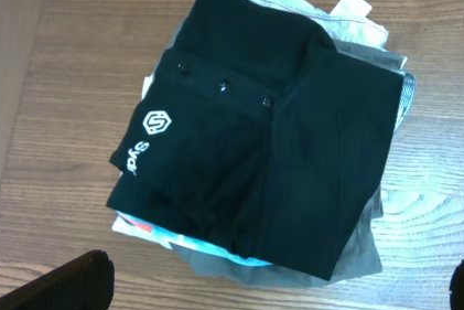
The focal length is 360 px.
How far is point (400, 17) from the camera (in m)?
0.45
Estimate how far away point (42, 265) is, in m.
0.42
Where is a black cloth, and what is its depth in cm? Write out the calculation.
Location: (255, 178)
Edges: (149, 90), (380, 177)
Size in the image = √((380 - 149)² + (177 - 90)²) = 247 px
True size ≈ 21.3 cm
Distance = focal length · true size / size in the image = 360 · 21.3 / 247 = 31.0 cm
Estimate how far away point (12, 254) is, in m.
0.43
